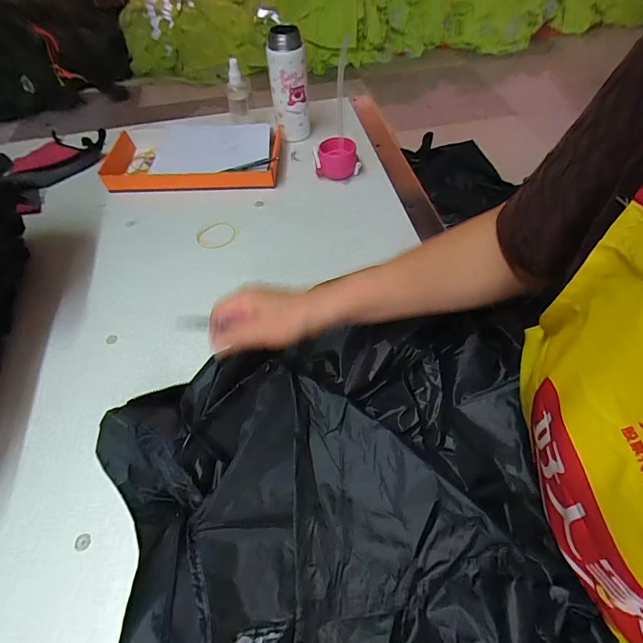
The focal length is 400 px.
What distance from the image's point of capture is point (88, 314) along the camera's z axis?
55.8 cm

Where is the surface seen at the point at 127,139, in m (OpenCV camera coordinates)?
(-0.382, -0.358, 0.778)

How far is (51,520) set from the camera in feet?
1.31

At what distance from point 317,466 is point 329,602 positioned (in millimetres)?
109

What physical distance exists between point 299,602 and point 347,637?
4.8 cm

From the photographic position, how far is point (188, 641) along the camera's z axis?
1.091 ft

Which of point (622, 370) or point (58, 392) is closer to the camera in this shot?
point (622, 370)

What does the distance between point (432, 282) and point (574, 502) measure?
208 mm

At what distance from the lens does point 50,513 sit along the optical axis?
403 mm

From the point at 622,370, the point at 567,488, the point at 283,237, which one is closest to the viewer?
the point at 622,370

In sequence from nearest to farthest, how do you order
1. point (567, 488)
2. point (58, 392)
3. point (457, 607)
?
1. point (567, 488)
2. point (457, 607)
3. point (58, 392)

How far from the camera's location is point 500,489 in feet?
1.17

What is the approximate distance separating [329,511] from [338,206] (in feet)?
1.60

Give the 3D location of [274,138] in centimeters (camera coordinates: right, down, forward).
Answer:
(-9.4, -36.3, 78.4)

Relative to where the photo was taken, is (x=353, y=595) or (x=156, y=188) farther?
(x=156, y=188)

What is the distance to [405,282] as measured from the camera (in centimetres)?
37.1

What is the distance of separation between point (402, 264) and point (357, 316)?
6.5 centimetres

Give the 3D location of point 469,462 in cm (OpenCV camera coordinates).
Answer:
(14.7, 14.0, 39.2)

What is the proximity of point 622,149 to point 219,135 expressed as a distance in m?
0.70

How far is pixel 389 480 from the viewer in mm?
370

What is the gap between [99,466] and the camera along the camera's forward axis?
42.8 cm

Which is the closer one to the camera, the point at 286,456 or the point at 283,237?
the point at 286,456

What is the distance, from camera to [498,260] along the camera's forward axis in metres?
0.37
